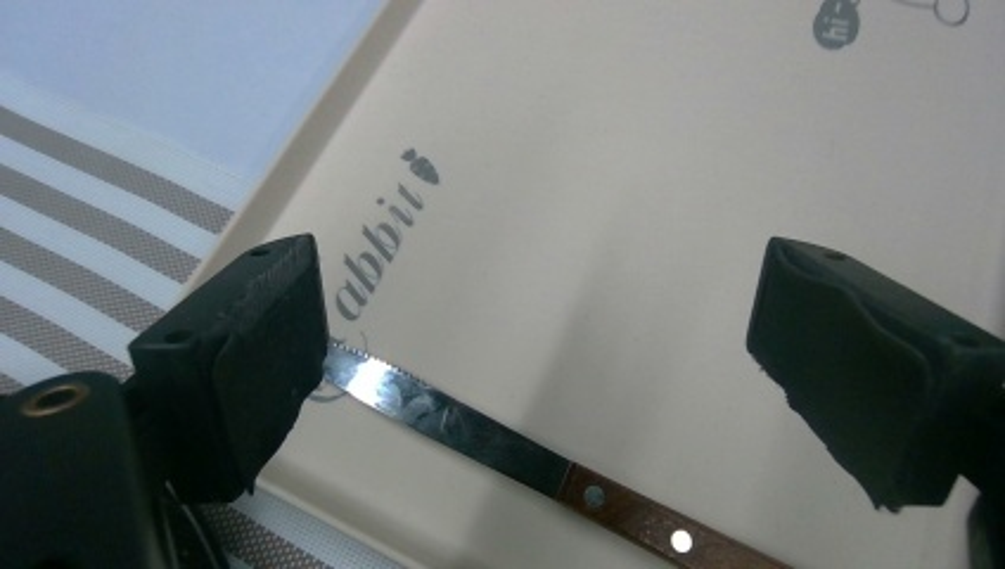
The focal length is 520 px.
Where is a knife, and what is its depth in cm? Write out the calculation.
Location: (385, 387)
Edges: (539, 493), (558, 455)
Size in pixels = sqrt((558 - 539)**2 + (493 - 455)**2) = 42 px
True size ~ 1.3 cm
Distance = focal length * true size / size in pixels = 520 * 1.3 / 42 = 16.1 cm
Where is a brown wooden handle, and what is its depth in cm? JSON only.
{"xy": [686, 541], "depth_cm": 15.5}
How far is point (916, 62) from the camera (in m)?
0.22
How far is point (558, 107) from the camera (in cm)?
21.5
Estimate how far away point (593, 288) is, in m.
0.19
